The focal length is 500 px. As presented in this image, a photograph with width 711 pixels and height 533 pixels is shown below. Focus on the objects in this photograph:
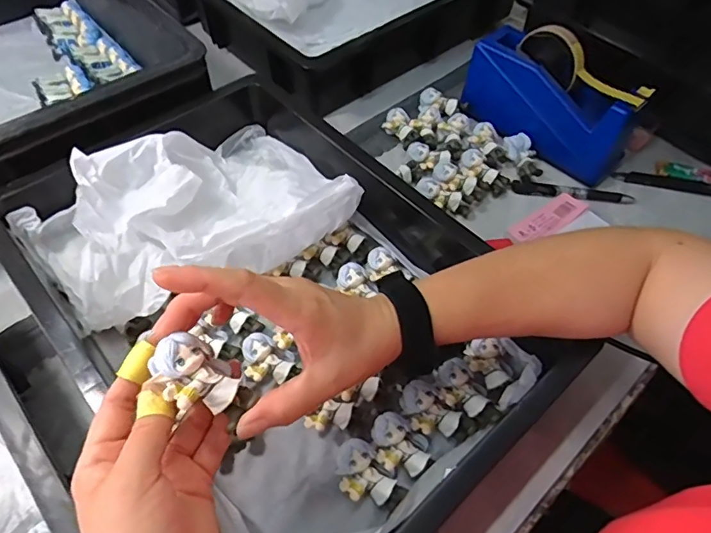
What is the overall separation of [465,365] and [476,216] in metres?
0.190

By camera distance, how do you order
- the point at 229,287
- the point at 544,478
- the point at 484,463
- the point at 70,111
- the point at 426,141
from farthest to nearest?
the point at 426,141 > the point at 70,111 > the point at 544,478 > the point at 484,463 > the point at 229,287

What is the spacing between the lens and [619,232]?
34.8 centimetres

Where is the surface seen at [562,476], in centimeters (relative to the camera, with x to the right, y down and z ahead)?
(16.7, 16.9, 40.0)

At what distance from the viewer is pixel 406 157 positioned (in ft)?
1.869

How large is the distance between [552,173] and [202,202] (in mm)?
378

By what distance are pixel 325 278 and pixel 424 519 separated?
254mm

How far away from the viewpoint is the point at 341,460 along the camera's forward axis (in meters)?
0.391

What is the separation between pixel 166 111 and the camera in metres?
0.547

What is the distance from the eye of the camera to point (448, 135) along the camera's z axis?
0.587 m

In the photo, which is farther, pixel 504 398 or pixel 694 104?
pixel 694 104

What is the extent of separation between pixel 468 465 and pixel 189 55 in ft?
1.529

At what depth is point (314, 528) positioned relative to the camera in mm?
363

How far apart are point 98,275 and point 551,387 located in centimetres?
35.9

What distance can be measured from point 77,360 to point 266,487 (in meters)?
0.169

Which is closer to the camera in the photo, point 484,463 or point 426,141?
point 484,463

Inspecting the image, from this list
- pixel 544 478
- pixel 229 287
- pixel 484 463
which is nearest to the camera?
pixel 229 287

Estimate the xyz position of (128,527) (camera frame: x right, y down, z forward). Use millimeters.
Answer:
(-100, 115, 220)

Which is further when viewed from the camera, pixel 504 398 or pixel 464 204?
pixel 464 204

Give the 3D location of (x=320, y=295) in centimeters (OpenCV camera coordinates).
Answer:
(-2.1, 1.7, 29.3)

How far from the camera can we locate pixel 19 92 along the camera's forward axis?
2.085 ft

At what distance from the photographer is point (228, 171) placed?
0.508m

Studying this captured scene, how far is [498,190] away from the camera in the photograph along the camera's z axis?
1.799ft
